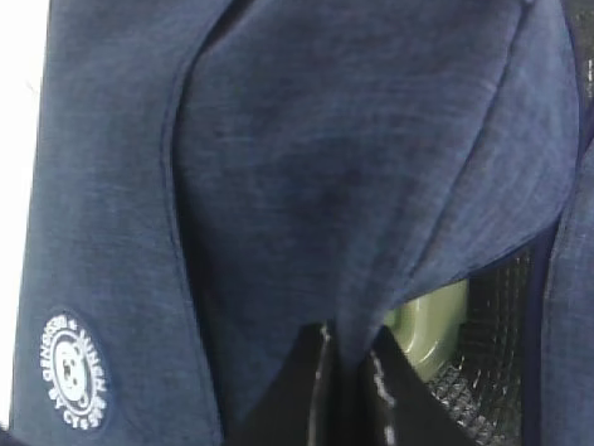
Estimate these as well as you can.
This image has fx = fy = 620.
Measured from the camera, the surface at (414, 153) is 0.114 metres away.
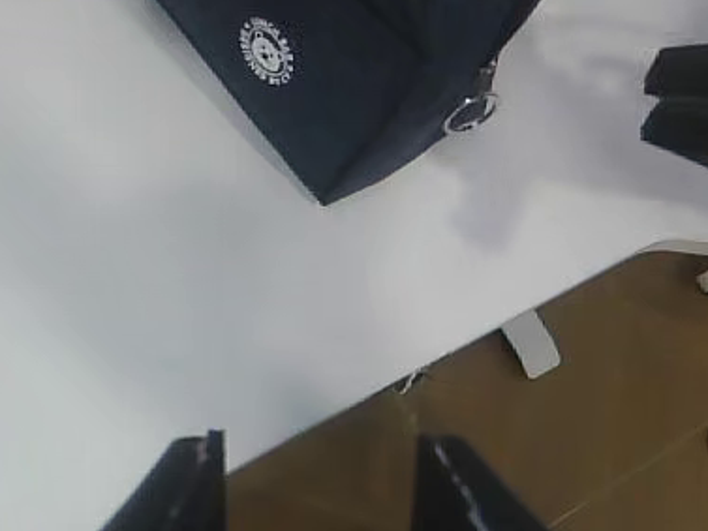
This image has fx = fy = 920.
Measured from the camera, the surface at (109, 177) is 0.471 metres away.
